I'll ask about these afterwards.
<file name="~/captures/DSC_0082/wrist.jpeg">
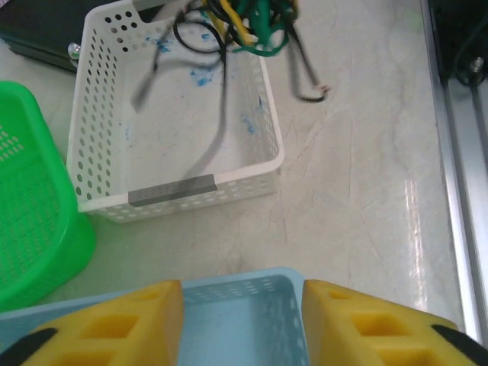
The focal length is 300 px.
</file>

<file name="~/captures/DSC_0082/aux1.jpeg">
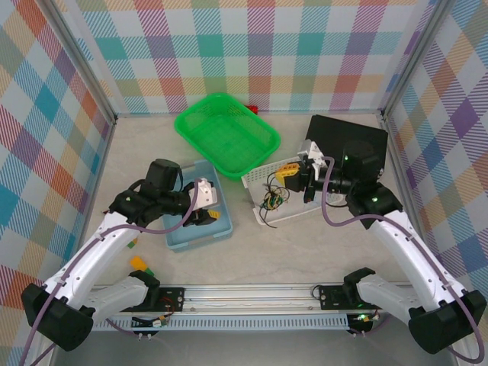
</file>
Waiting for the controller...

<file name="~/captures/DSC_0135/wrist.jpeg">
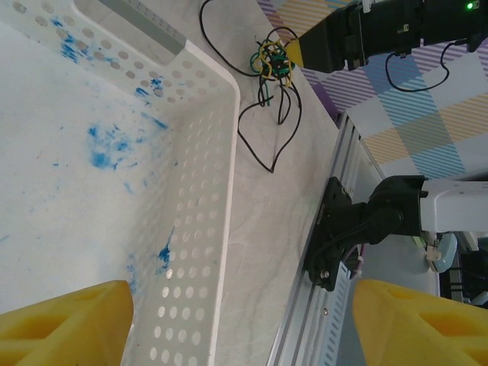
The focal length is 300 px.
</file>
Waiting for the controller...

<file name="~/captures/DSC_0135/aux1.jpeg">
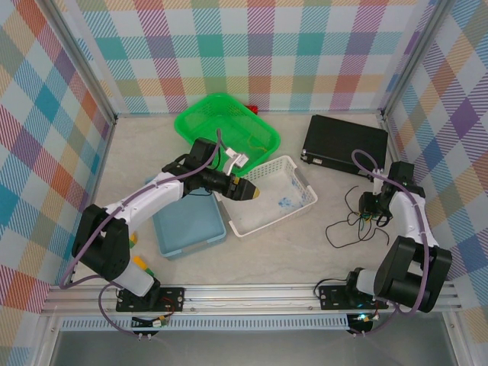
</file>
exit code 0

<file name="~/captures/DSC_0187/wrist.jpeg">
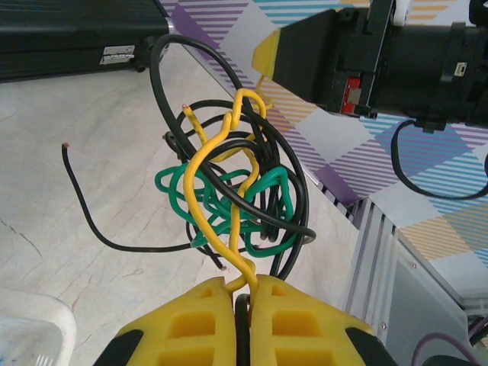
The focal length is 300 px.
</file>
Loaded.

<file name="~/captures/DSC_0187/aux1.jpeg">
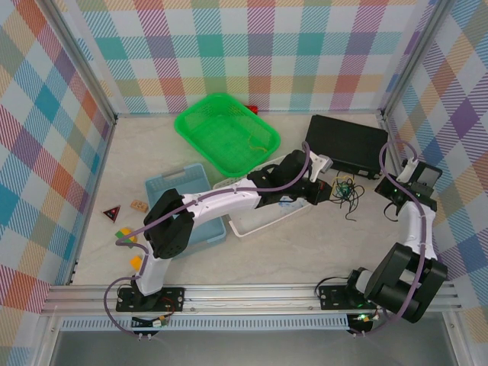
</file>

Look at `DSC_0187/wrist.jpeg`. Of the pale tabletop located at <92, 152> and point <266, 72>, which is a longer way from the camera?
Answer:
pale tabletop located at <92, 152>
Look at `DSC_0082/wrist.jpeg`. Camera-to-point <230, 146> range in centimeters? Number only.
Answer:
36.7
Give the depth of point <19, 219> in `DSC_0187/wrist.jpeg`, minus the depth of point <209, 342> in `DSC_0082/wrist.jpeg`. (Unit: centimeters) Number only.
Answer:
-5.8
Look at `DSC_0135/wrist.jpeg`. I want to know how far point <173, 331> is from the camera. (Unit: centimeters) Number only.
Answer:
21.7
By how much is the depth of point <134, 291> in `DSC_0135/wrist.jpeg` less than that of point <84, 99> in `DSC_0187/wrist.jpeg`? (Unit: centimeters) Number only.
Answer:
4.2
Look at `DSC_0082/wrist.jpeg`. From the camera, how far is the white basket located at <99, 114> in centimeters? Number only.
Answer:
36.7
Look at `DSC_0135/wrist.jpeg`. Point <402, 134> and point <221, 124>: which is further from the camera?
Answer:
point <402, 134>
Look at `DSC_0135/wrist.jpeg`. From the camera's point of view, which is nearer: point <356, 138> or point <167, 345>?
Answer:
point <167, 345>
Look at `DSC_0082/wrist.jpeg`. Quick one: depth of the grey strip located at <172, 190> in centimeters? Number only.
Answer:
26.2
